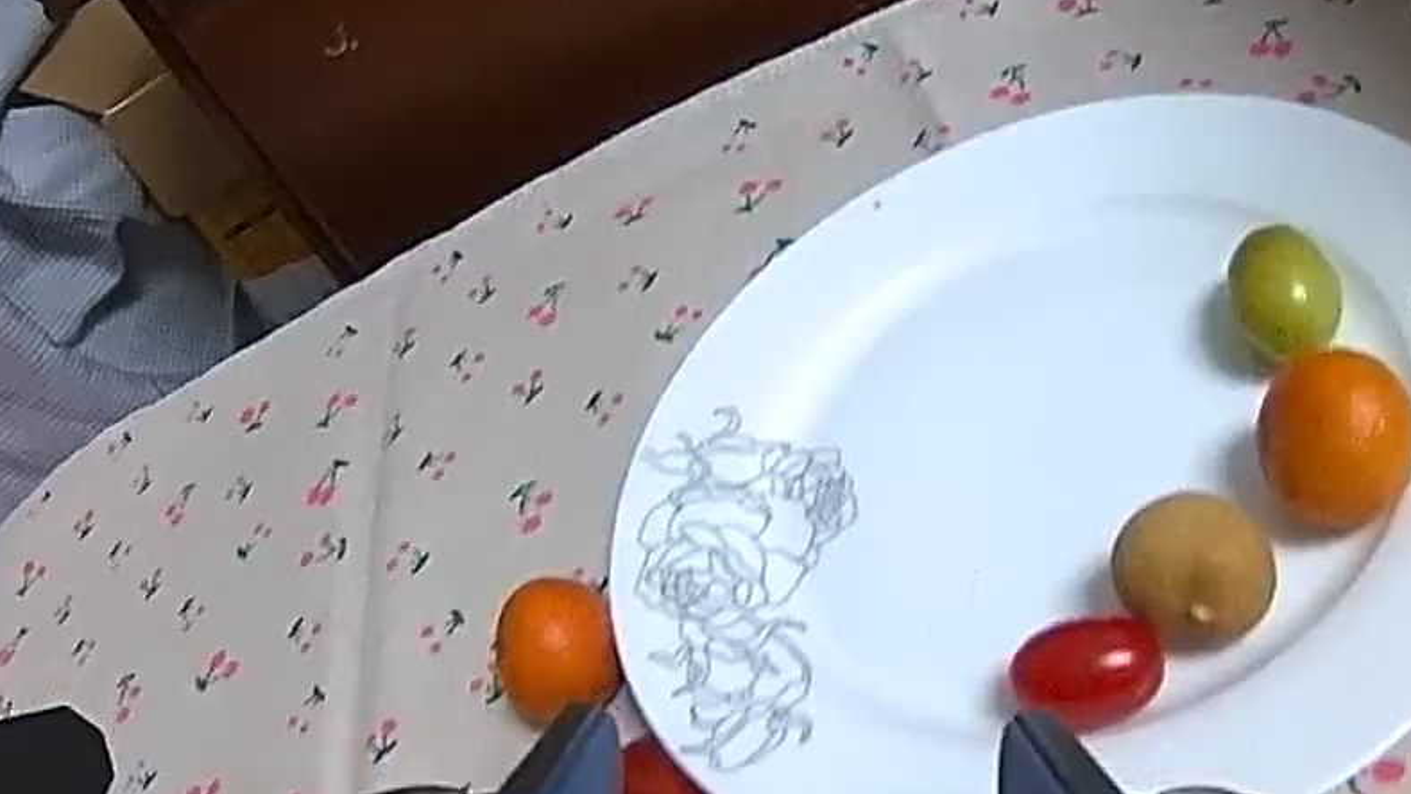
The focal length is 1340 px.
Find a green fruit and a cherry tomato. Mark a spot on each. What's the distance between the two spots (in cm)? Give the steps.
Green fruit: pixel (1286, 289), depth ≈ 25.0 cm
Cherry tomato: pixel (1086, 669), depth ≈ 21.7 cm
Difference across the image ≈ 8.3 cm
Depth difference = 25.0 - 21.7 = 3.3 cm
Straight-line distance = √(difference across the image² + depth difference²) = √(8.3² + 3.3²) = 8.9 cm
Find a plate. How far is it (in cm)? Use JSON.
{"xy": [996, 294], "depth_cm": 31.3}
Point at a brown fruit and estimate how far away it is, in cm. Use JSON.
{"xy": [1193, 570], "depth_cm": 21.3}
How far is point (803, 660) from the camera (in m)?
0.26
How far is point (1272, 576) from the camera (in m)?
0.21
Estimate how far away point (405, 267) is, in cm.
44.8
